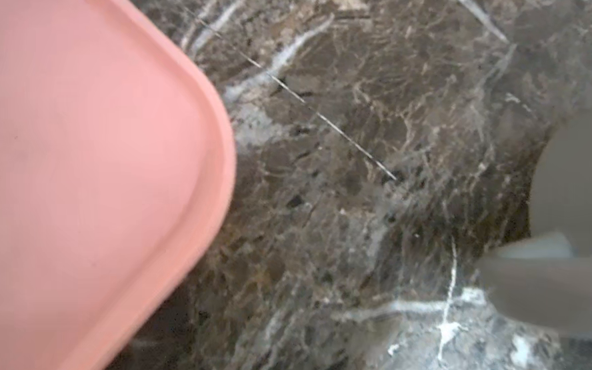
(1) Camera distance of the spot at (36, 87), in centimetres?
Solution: The camera is 13.2 cm from the spot at (36, 87).
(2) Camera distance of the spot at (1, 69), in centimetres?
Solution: The camera is 13.2 cm from the spot at (1, 69).
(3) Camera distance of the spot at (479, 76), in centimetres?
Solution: The camera is 14.6 cm from the spot at (479, 76).
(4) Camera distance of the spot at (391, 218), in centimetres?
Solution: The camera is 13.9 cm from the spot at (391, 218).
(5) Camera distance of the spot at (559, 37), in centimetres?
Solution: The camera is 15.0 cm from the spot at (559, 37).
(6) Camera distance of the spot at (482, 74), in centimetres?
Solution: The camera is 14.7 cm from the spot at (482, 74).
